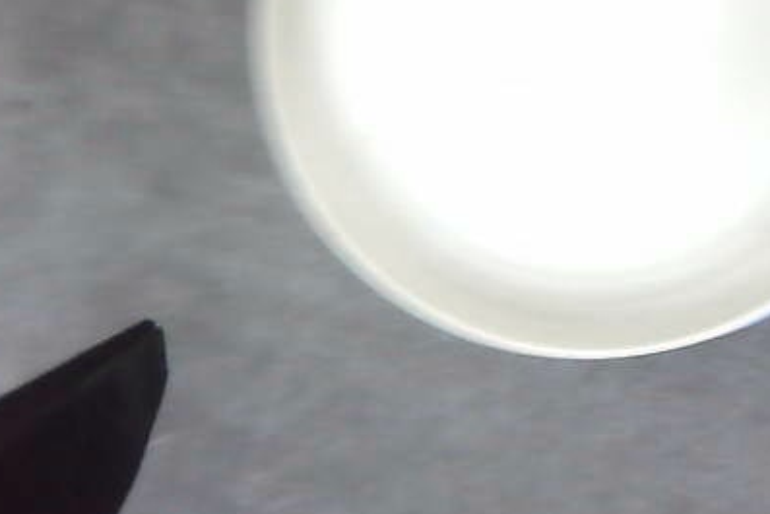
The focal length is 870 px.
1. What's the depth to the white plate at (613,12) in cm? Round it. Digits only.
29
2. If you want to line up with the white plate, is it a left or a right move?
right
